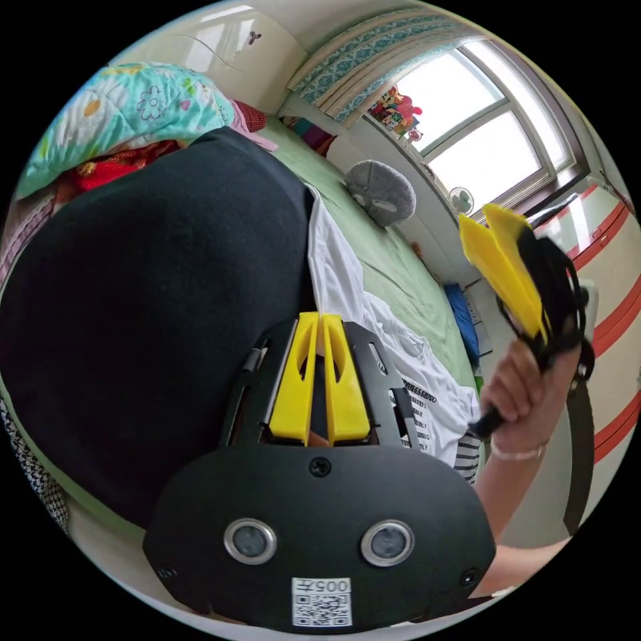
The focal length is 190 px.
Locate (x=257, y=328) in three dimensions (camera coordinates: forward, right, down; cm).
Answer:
(14.2, -5.3, 0.3)

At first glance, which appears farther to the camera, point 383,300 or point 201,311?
point 383,300

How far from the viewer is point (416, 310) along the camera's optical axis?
84.3 cm

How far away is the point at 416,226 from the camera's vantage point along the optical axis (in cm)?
151.0

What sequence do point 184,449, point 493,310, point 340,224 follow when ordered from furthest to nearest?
point 493,310
point 340,224
point 184,449

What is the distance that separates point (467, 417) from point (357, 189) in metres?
1.365

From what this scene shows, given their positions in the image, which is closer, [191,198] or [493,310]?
[191,198]

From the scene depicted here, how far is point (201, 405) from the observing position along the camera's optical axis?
0.097 m

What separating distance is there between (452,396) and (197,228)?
82.1 cm

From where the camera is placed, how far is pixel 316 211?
0.764 feet

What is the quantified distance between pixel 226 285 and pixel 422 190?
6.138 ft

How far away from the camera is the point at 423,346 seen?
2.124 ft

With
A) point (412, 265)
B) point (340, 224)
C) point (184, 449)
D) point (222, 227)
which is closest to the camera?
point (184, 449)

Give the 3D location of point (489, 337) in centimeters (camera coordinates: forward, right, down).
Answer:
(140.6, 162.0, 12.8)

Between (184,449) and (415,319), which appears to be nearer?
(184,449)

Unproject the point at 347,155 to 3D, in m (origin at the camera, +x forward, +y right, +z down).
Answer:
(1.183, 0.193, -1.410)

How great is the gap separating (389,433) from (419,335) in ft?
2.362

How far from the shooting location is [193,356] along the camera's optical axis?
3.88 inches

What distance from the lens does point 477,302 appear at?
66.70 inches

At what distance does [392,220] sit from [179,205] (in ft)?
4.312

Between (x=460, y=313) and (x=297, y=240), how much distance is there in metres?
1.940

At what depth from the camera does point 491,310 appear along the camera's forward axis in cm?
151.7

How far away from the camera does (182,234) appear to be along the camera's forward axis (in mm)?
92
